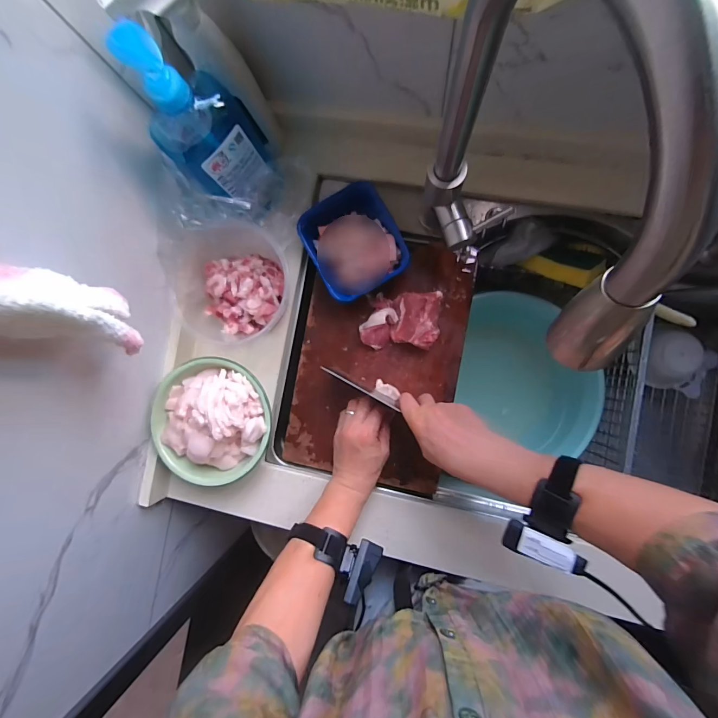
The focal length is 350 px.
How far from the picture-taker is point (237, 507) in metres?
0.553

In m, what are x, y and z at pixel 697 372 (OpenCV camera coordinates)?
(0.590, 0.023, 0.618)

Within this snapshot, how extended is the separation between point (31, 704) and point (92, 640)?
0.267ft

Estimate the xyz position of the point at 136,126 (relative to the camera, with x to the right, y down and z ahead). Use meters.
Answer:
(-0.248, -0.260, 0.396)

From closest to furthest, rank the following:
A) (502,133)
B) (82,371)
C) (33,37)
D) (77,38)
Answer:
(33,37) < (77,38) < (82,371) < (502,133)

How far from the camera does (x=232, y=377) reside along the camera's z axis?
0.498 m

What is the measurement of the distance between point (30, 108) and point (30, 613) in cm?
51.0

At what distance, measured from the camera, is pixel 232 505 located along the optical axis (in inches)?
21.77

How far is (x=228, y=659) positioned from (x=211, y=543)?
0.573 meters

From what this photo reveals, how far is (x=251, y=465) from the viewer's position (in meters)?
0.490

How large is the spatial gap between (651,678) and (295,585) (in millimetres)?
289

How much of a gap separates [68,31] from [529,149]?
1.734 ft

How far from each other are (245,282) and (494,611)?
0.483 meters

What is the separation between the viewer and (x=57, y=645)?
1.439ft

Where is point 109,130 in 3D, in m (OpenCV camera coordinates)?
(-0.262, -0.239, 0.372)

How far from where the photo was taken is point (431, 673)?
9.79 inches

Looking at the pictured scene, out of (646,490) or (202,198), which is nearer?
(646,490)

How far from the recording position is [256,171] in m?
0.456

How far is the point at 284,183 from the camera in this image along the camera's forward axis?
0.496 meters

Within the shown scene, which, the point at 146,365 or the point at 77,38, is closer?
the point at 77,38

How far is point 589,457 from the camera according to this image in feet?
2.051

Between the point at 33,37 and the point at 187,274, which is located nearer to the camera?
the point at 33,37

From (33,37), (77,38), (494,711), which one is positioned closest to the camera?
(494,711)
